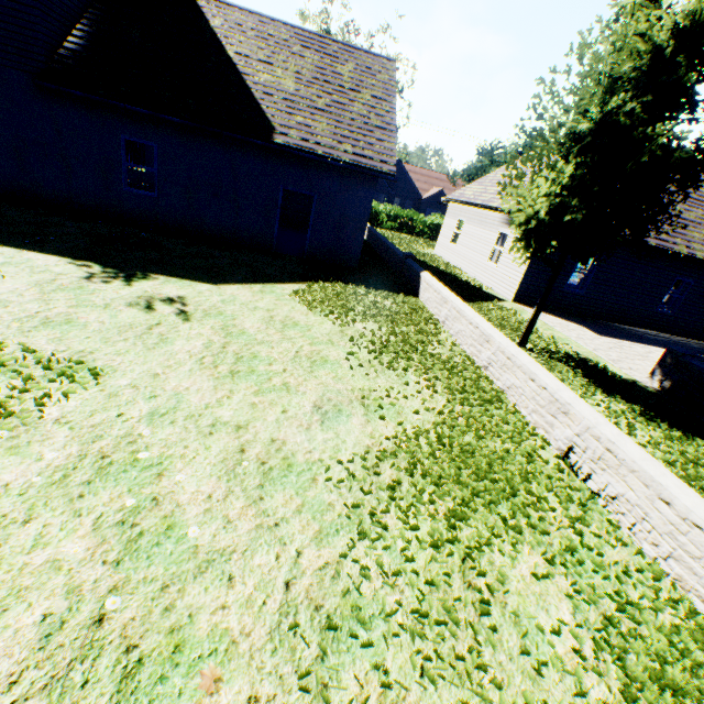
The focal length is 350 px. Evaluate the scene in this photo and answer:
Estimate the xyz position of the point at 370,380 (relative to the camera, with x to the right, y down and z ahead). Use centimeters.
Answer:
(31, 48, 598)

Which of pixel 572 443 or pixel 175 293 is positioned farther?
pixel 175 293

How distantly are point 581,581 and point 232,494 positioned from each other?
11.2 feet

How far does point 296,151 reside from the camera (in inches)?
439

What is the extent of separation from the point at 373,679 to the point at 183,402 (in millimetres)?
3396

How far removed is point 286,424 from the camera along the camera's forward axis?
4449 mm

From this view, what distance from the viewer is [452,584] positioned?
3.00m

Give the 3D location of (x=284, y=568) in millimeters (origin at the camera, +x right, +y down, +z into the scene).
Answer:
(-548, 1750, 2850)

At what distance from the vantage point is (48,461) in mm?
3211

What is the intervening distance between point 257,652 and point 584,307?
1758 centimetres

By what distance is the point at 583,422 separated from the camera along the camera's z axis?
4887 millimetres

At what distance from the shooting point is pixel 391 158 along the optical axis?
12242 mm

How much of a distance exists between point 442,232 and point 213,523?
2309cm

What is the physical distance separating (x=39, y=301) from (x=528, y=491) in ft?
25.7

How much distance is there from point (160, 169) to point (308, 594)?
12964 millimetres

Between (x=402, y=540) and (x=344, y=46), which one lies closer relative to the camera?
(x=402, y=540)

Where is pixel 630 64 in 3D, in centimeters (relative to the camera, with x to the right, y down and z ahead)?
(523, -540, 661)

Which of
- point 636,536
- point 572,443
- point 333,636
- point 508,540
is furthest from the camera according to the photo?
point 572,443

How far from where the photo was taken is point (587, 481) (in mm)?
4688

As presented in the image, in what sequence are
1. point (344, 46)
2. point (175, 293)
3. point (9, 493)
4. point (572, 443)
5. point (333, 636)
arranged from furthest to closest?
1. point (344, 46)
2. point (175, 293)
3. point (572, 443)
4. point (9, 493)
5. point (333, 636)

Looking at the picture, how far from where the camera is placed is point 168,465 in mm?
3473

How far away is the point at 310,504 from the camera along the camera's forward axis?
3.46 metres

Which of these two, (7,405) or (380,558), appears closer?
(380,558)
